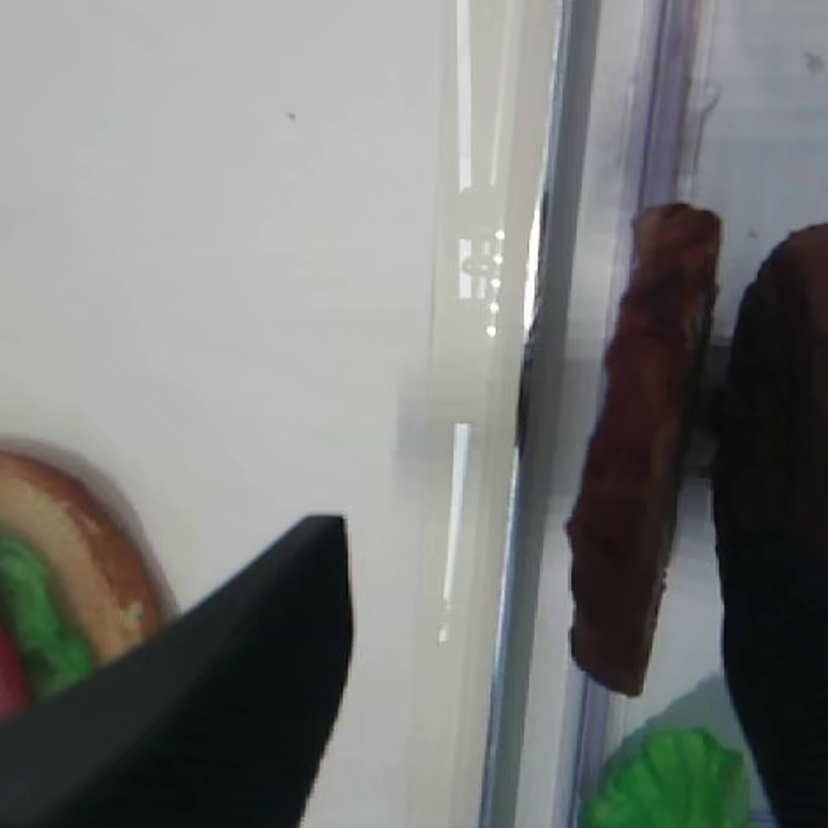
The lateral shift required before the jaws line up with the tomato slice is 12.4 centimetres left.
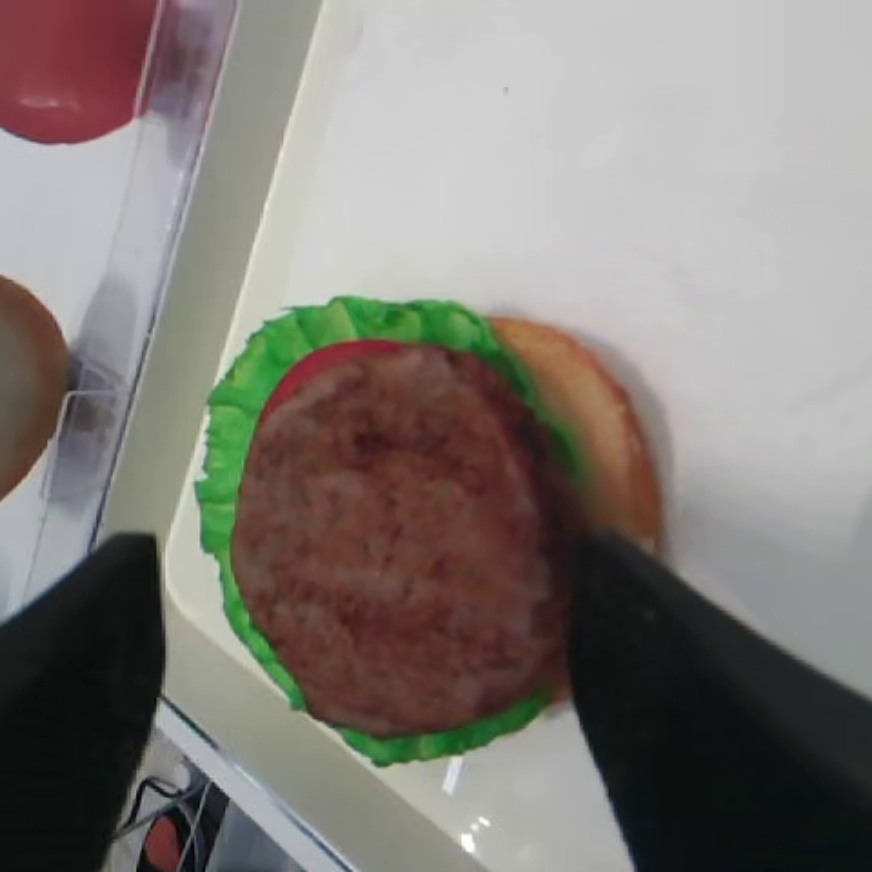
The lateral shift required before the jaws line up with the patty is 1.0 centimetres right.
